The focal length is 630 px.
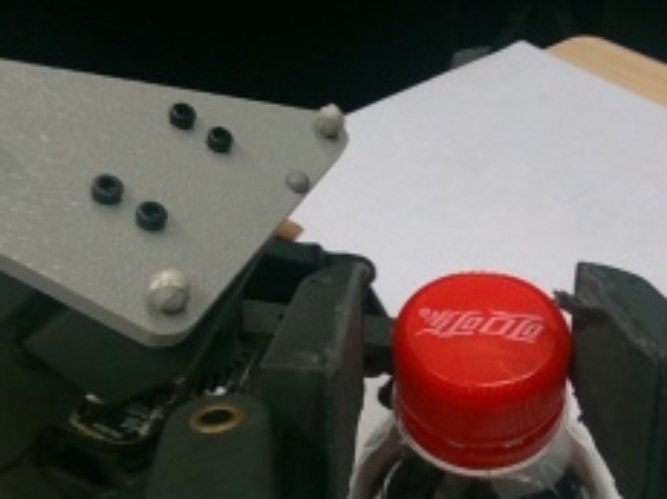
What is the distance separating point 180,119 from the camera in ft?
0.331

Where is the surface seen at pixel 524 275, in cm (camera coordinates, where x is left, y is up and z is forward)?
(-11.9, -1.6, 37.7)

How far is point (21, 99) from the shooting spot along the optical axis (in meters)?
0.092

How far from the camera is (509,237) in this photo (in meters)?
0.403

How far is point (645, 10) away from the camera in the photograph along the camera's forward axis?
1.340 metres

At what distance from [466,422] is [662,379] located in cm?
2.9

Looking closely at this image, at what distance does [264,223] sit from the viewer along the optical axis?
0.102 meters

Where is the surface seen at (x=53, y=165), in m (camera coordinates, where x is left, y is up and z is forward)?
(0.037, 0.011, 0.090)

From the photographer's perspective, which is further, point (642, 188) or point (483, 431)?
point (642, 188)

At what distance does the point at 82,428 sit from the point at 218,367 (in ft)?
0.103

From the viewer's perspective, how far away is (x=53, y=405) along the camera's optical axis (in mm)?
122

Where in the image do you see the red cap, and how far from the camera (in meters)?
(477, 364), 0.088 meters

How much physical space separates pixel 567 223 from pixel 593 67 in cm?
24.1

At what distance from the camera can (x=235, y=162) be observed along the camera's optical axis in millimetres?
104

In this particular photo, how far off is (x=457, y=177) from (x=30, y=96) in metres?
0.389

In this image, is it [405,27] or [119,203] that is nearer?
[119,203]

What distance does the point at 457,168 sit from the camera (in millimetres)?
465

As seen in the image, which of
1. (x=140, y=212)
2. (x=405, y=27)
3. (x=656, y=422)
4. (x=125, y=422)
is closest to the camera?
(x=656, y=422)
